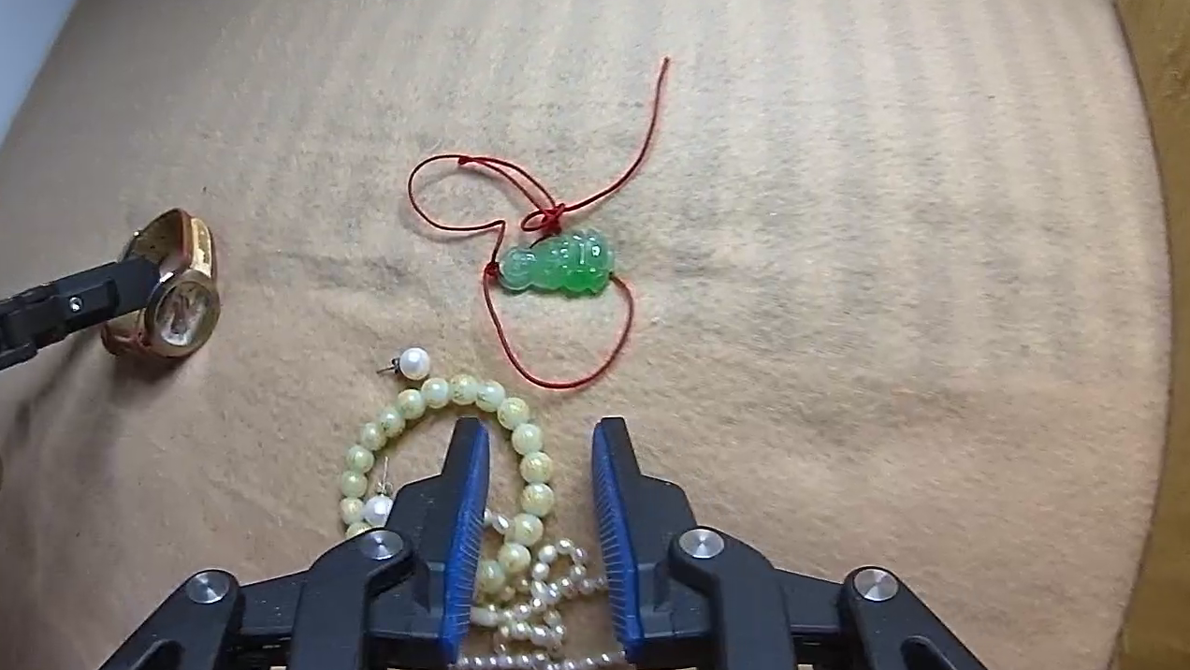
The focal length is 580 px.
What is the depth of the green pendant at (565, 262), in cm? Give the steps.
True span ≈ 3.1 cm
Endpoints: (499, 262), (614, 262)
Apparent span = 614 − 499 = 115 px
Depth = focal length × true span / apparent span = 580 × 3.1 / 115 = 15.6 cm
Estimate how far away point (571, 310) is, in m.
0.15
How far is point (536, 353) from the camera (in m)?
0.14
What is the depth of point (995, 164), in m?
0.12
